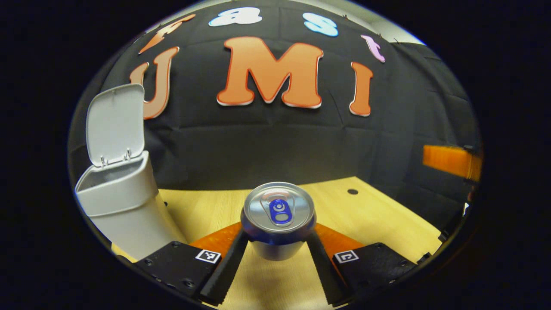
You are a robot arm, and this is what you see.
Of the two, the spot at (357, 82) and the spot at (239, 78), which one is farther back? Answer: The spot at (357, 82)
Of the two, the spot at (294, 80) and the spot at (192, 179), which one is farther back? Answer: The spot at (192, 179)
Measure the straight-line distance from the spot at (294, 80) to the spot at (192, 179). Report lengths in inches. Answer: 23.2 inches
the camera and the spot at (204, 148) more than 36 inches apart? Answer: No
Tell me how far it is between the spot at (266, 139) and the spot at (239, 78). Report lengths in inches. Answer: 10.1 inches
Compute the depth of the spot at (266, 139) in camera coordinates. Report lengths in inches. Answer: 19.1 inches
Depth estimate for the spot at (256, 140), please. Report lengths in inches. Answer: 18.9 inches
